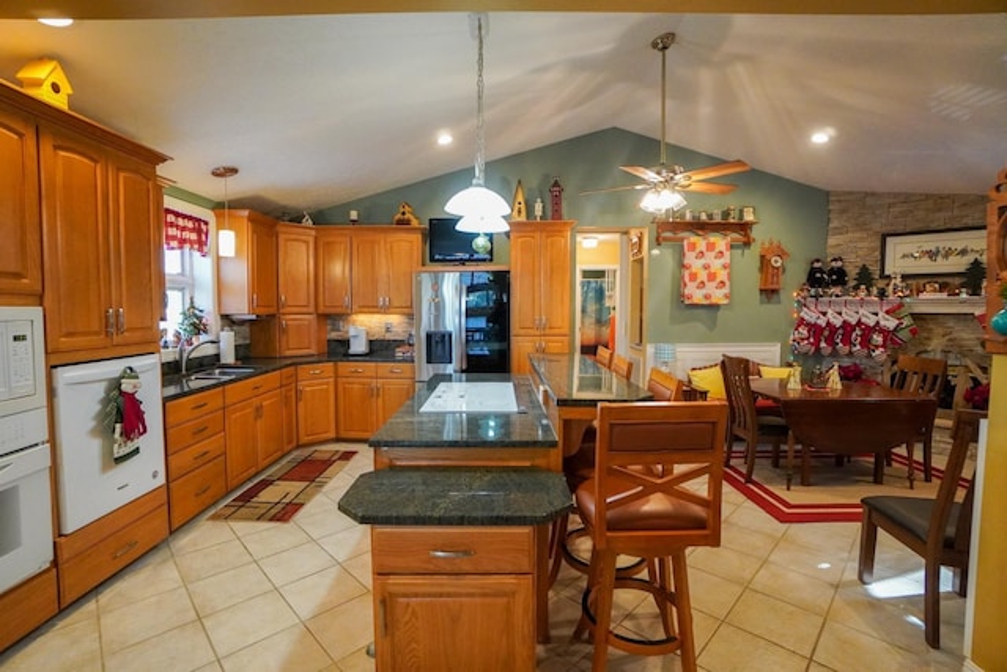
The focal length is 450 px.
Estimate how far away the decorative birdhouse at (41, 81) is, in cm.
190.2
